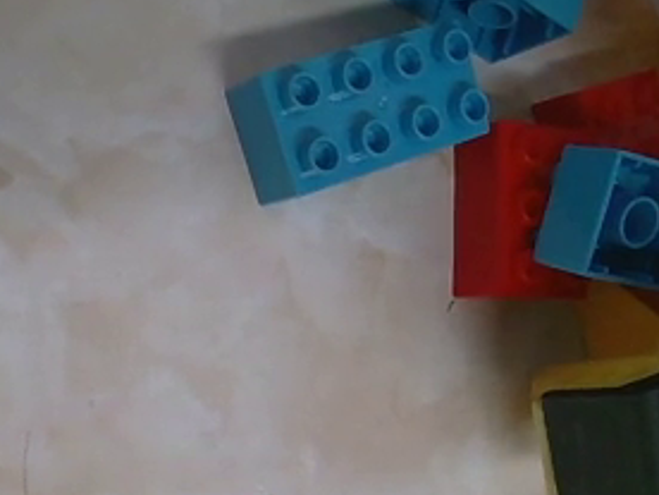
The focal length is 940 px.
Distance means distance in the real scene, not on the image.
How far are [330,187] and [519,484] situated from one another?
0.11 metres

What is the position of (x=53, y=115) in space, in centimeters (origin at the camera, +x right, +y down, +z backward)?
(-6.6, -3.2, -22.2)

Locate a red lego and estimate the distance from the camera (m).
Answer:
(509, 204), 0.273 m

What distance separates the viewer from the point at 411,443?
0.888ft

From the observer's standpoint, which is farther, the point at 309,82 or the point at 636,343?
the point at 636,343

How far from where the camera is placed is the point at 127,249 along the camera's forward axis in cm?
23.0

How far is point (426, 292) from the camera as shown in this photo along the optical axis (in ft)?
0.91

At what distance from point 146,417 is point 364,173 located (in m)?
0.08

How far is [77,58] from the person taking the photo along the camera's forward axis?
0.23 meters

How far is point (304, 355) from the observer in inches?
10.00

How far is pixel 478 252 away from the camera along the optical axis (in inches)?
10.78

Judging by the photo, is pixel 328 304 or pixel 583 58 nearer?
pixel 328 304

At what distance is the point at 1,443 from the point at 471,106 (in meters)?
0.15

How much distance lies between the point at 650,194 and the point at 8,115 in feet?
0.55

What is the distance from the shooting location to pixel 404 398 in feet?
0.89

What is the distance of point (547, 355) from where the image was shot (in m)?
0.30

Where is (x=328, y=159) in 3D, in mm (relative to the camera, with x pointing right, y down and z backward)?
(-1, -22, -240)

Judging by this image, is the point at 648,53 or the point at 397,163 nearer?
the point at 397,163
